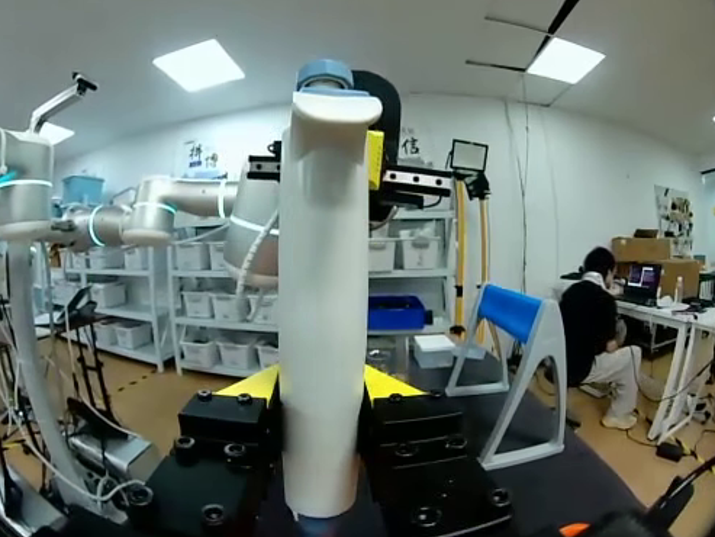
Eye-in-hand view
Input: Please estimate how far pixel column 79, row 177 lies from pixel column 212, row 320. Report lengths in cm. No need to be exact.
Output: 240
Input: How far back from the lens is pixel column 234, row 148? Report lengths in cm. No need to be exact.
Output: 274
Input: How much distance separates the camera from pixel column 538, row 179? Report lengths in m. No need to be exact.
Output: 2.60
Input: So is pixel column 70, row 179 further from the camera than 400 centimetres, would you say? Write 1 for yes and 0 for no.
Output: 0
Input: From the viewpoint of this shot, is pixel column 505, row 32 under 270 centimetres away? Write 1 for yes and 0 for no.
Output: 1
